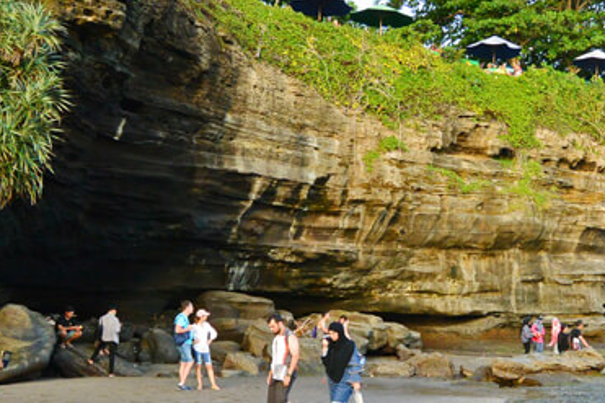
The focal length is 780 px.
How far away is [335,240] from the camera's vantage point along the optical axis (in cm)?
2810

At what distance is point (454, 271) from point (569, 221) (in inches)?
223

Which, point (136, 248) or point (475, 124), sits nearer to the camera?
point (136, 248)

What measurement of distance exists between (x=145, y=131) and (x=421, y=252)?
12132mm

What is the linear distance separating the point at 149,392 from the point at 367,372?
749cm

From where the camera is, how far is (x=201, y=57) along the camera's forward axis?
22.5 meters

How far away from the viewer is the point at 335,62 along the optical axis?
2924 centimetres

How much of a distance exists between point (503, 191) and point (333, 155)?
757 centimetres

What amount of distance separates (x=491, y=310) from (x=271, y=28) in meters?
13.6

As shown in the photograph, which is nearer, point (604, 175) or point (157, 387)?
point (157, 387)

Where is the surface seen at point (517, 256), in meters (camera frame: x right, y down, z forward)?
(8.76, 2.25, 30.98)

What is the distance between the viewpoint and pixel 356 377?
11366 mm

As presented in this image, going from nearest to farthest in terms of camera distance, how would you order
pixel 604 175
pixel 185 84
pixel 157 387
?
1. pixel 157 387
2. pixel 185 84
3. pixel 604 175

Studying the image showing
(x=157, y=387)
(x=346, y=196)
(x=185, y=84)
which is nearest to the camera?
(x=157, y=387)

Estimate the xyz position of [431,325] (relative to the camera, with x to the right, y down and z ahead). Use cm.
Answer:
(523, 502, 3087)

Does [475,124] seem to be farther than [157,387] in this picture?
Yes

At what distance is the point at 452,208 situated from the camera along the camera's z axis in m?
29.4

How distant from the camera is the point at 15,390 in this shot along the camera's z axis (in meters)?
16.2

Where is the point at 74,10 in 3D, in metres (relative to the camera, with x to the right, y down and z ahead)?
(-5.06, -4.21, 18.18)

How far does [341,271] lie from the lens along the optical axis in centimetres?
2860

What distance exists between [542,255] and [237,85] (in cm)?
1485

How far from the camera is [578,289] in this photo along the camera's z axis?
103 feet

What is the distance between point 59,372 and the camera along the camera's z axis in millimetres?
19783
